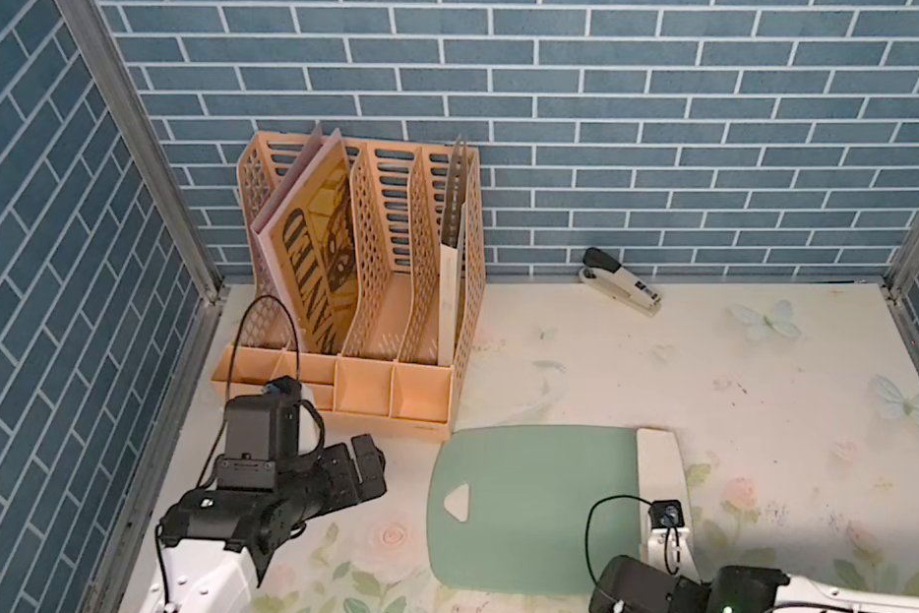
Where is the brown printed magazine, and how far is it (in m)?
(306, 233), 0.954 m
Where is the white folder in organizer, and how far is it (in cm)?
(448, 252), 85.2 cm
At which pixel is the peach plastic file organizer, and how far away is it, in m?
(386, 371), 0.998 m
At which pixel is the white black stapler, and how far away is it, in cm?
(599, 270), 119.7 cm
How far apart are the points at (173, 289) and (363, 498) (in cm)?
63.7
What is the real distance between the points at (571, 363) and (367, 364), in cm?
31.2
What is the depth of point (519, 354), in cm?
112.8
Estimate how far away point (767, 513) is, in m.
0.966
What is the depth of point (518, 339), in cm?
115.6
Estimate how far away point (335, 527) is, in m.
0.944
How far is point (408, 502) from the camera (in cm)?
97.7
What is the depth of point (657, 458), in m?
0.962
